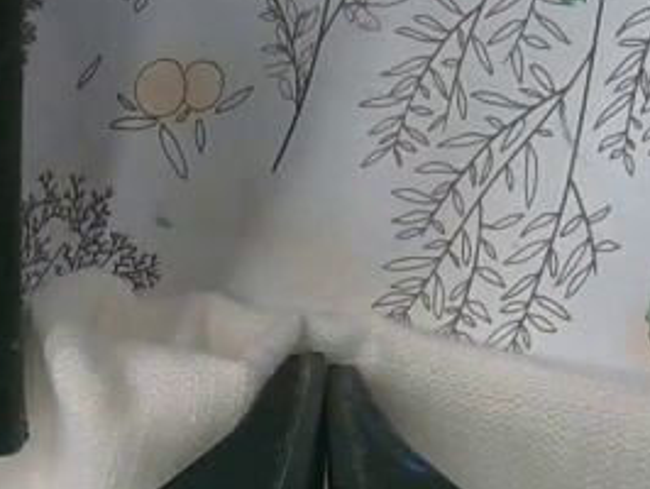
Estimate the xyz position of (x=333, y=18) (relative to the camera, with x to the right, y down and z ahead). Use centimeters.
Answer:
(0.1, -3.7, 16.0)

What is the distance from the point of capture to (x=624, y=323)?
146mm

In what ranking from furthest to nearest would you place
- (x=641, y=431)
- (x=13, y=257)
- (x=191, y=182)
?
(x=191, y=182) > (x=641, y=431) > (x=13, y=257)

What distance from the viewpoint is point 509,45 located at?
0.153 meters

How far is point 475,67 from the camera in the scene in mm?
154

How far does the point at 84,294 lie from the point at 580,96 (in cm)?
8.9

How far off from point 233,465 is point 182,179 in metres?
0.076

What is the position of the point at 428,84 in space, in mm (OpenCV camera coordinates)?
(17, -26, 156)

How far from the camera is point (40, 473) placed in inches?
6.45

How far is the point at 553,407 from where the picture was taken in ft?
0.479

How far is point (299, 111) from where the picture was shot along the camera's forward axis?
16.1 centimetres

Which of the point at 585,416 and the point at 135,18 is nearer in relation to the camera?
the point at 585,416

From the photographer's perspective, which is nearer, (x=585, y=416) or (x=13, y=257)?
(x=13, y=257)

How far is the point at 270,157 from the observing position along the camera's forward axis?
161mm

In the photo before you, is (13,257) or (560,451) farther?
(560,451)

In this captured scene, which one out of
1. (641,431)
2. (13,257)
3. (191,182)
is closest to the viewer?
(13,257)

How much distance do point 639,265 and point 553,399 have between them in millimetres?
24

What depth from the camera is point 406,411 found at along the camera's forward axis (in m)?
0.150

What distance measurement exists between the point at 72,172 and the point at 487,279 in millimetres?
75

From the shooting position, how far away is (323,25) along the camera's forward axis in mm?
161

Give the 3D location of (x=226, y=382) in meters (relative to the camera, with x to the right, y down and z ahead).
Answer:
(-0.016, 0.022, 0.152)

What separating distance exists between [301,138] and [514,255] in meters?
0.040

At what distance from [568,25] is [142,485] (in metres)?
0.101
